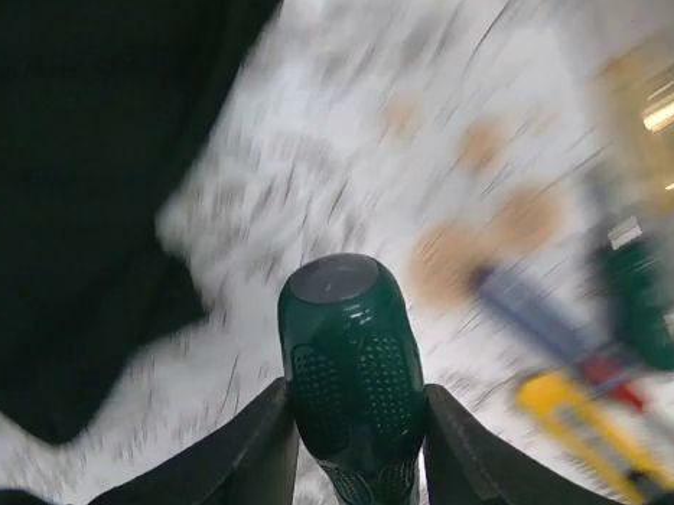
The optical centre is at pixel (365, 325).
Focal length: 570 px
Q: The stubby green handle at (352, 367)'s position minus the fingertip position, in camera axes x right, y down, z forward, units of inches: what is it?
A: (-0.1, -0.4, -1.0)
